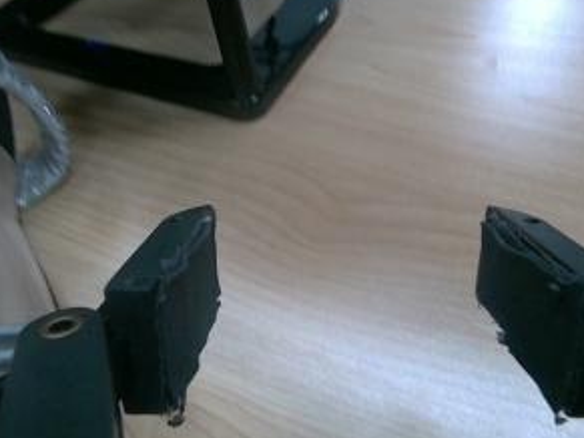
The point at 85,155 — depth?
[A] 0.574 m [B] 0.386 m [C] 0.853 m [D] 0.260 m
[D] 0.260 m
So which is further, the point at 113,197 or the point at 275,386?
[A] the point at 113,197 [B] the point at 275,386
[A] the point at 113,197
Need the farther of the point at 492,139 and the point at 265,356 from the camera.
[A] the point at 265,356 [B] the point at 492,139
[B] the point at 492,139
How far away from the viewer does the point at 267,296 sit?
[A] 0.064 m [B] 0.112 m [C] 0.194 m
[C] 0.194 m
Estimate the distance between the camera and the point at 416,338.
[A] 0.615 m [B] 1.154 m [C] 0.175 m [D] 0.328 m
[C] 0.175 m
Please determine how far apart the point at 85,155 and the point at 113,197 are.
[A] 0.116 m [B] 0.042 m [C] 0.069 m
[B] 0.042 m
